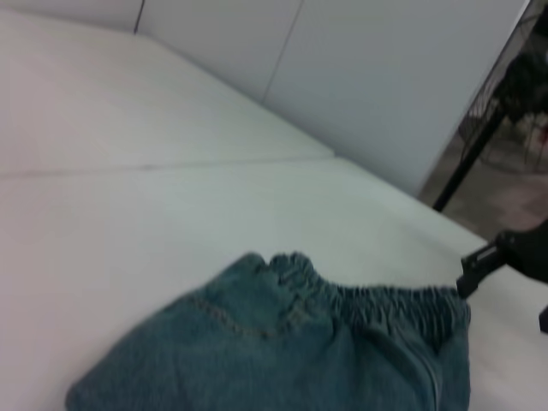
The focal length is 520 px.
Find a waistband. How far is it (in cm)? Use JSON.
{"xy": [434, 310], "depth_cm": 46.7}
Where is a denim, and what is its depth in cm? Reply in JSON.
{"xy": [271, 337], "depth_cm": 36.7}
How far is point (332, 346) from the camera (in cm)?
39.1
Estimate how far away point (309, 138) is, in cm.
97.0
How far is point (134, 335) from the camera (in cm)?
34.3
